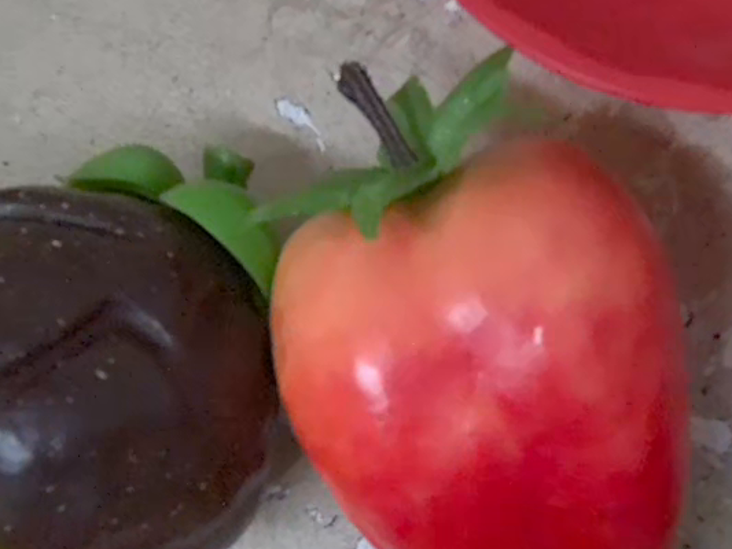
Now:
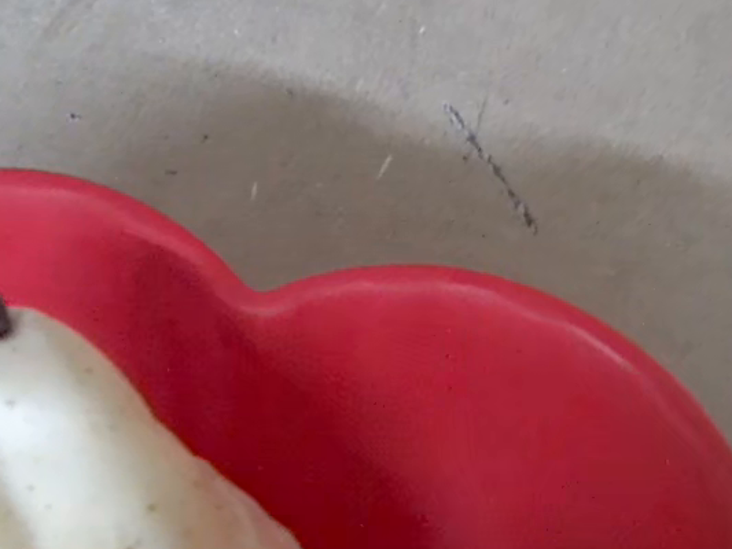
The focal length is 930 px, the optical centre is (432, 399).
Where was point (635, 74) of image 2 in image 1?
out of view
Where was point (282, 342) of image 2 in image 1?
out of view
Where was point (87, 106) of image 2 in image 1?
out of view
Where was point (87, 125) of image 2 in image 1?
out of view
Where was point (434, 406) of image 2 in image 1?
out of view
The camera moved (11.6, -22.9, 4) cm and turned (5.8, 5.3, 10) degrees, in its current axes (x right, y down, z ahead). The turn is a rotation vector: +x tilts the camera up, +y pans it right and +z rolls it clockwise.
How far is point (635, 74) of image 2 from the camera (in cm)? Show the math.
Match in image 1: out of view, so can't triangulate
Depth by eye ~ 18.7 cm
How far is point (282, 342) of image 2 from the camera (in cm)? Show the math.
Match in image 1: out of view, so can't triangulate
Depth by eye ~ 12.9 cm
